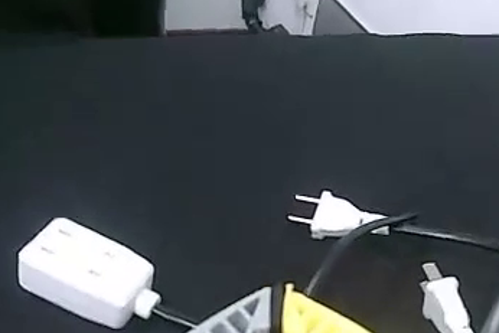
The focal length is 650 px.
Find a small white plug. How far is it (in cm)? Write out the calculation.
Pixel: (443, 306)
Edge pixels: (427, 318), (464, 306)
Size in the image = √((464 − 427)² + (318 − 306)²) = 39 px
Physical size ≈ 1.8 cm
Distance = focal length × physical size / size in the image = 650 × 1.8 / 39 = 30.0 cm
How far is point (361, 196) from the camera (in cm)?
37.2
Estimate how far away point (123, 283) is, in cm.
27.4
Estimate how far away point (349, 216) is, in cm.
33.7
